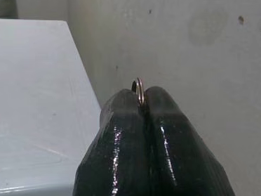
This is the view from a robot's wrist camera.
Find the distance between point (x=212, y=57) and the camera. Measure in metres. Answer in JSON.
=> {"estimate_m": 0.355}
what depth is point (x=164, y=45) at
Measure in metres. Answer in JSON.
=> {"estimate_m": 0.487}
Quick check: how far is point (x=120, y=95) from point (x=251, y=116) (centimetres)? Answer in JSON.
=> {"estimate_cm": 24.1}
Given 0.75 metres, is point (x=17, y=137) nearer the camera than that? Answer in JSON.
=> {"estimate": true}
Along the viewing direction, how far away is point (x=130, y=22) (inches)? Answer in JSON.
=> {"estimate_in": 26.5}
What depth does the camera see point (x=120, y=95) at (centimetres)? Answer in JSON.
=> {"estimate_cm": 9.3}
